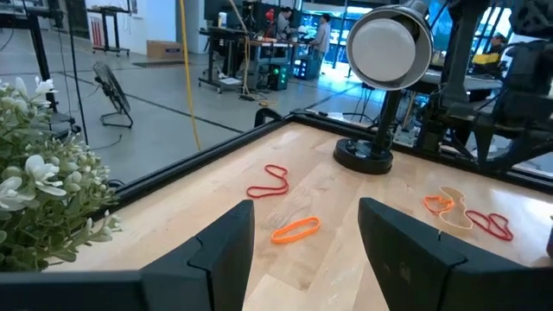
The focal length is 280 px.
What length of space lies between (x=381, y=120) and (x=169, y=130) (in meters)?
2.766

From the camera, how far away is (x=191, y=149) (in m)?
2.665

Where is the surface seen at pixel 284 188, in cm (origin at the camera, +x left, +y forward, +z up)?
(-1.0, 46.4, -4.9)

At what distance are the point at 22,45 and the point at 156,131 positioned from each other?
12.488 ft

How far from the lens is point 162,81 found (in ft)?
16.083

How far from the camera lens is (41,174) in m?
0.118

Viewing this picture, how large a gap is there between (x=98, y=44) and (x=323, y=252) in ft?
21.098

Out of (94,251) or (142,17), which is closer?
(94,251)

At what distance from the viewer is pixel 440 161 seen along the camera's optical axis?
0.677 metres

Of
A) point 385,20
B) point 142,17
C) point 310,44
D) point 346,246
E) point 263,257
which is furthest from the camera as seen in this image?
point 142,17

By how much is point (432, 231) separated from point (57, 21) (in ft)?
9.776

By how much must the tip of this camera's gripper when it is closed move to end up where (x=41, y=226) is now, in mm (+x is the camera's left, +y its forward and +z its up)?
(139, 42, -18)

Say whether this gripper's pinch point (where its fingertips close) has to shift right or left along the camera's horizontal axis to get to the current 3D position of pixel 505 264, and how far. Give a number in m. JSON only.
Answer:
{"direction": "right", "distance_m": 0.037}

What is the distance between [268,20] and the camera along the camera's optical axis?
4518mm

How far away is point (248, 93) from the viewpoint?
4923 millimetres

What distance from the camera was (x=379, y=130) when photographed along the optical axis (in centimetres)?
60.9

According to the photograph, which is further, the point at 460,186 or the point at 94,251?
the point at 460,186

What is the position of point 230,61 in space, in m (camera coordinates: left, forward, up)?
(0.850, 4.887, 1.699)

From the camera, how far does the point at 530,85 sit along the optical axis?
39.9cm

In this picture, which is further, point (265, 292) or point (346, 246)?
point (346, 246)

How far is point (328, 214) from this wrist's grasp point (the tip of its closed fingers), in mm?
317

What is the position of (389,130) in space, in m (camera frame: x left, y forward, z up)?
(-0.253, 0.641, 0.064)

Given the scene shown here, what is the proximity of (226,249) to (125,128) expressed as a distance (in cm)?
324.3

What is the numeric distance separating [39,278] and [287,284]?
27.8 centimetres

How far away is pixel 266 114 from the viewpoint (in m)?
0.780

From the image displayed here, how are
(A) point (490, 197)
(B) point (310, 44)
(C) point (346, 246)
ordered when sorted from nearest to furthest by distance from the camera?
1. (C) point (346, 246)
2. (A) point (490, 197)
3. (B) point (310, 44)

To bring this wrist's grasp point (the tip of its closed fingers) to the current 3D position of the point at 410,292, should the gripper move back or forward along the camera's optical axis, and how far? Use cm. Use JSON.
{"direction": "back", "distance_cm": 3.8}
